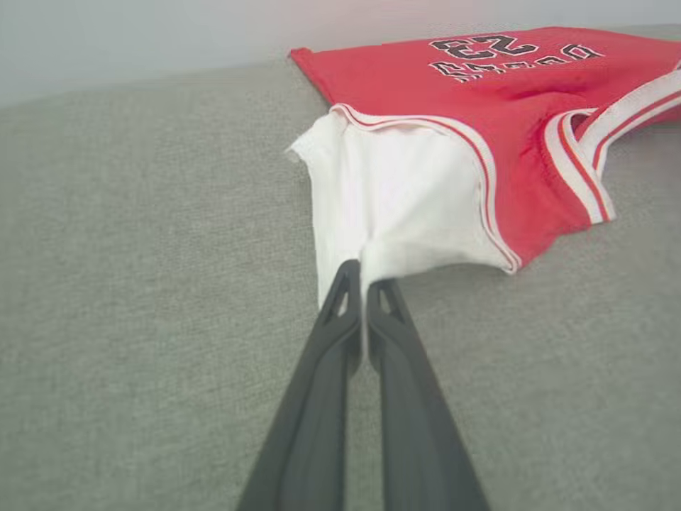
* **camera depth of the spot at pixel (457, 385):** 15 cm
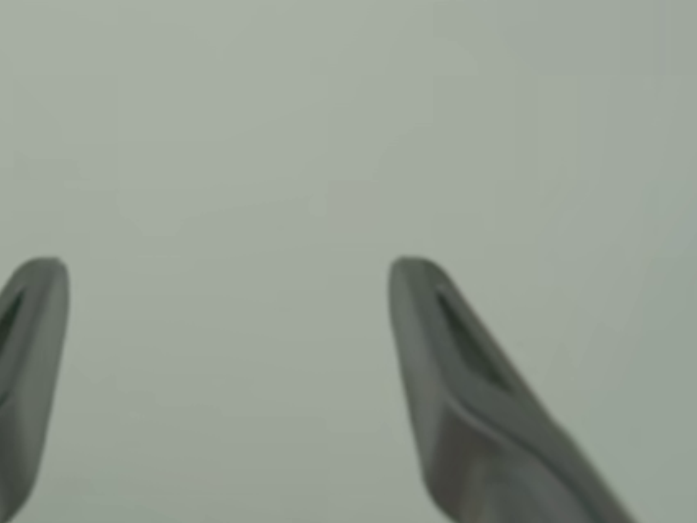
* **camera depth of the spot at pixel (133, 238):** 58 cm
